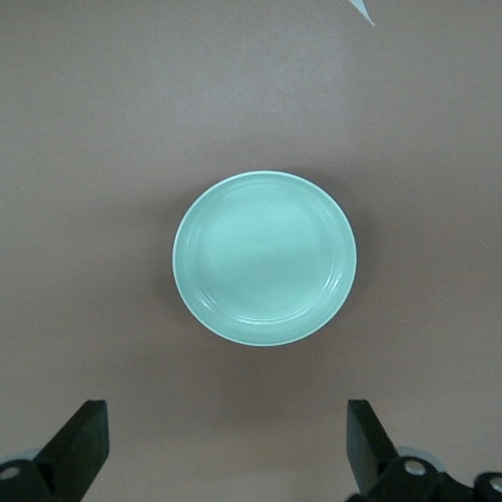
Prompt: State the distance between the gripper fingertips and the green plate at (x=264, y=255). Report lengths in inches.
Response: 11.7 in

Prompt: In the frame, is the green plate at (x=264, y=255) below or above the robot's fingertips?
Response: above

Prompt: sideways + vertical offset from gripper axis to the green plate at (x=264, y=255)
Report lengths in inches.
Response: right by 0.8 in, up by 1.4 in

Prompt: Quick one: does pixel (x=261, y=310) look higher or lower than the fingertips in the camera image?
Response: higher

